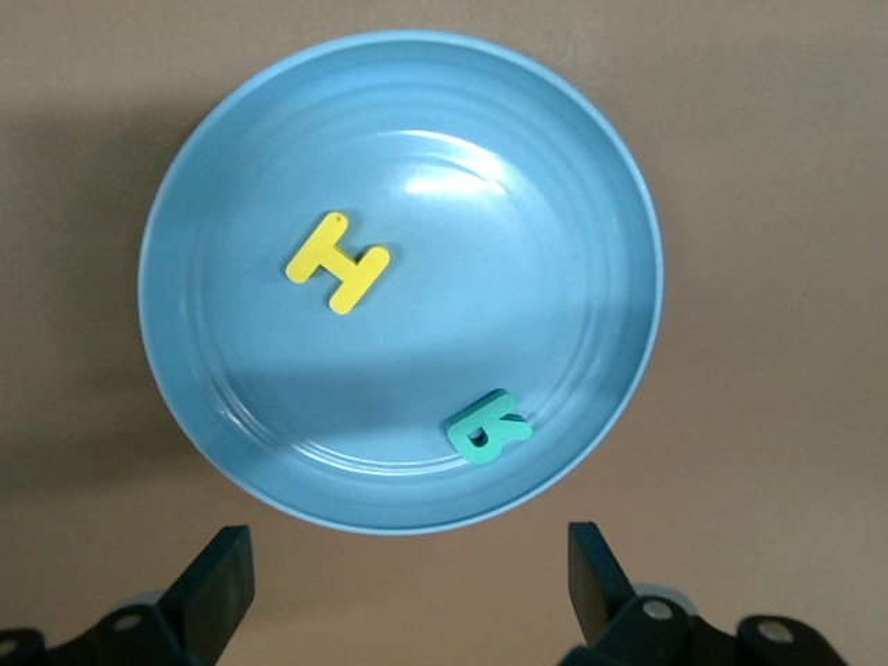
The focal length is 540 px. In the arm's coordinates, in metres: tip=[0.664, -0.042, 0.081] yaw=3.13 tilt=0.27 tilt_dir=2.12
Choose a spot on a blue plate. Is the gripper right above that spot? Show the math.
Blue plate: at (464, 160)
Spot straight below the gripper: (393, 412)
Offset right in the picture ≈ 0.032 m
Offset up in the picture ≈ 0.104 m
Picture right, in the arm's axes = (cos(yaw), sin(yaw)) = (cos(3.13), sin(3.13)) = (-1.000, 0.012)
Picture up, in the arm's axes = (-sin(yaw), cos(yaw)) = (-0.012, -1.000)
Move = offset right × picture right + offset up × picture up = 0.032 × (-1.000, 0.012) + 0.104 × (-0.012, -1.000) = (-0.033, -0.104) m
Target = tip + move = (0.664, -0.042) + (-0.033, -0.104) = (0.631, -0.146) m
Length of the move = √((-0.033)² + (-0.104)²) = 0.109 m
Lined up (within 0.02 m)? 0.109 ≥ 0.02, so no
